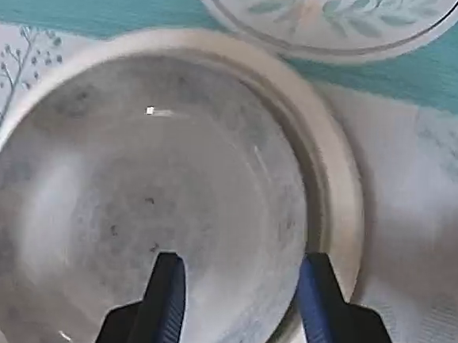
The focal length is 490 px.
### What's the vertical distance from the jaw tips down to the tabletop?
11.3 cm

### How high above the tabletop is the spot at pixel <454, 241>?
0.0 cm

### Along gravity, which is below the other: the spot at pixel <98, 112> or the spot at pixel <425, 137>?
The spot at pixel <425, 137>

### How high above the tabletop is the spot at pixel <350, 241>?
1.8 cm

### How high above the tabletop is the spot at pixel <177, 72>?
3.2 cm

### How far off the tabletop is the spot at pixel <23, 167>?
2.7 cm

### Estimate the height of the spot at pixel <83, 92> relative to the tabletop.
3.1 cm

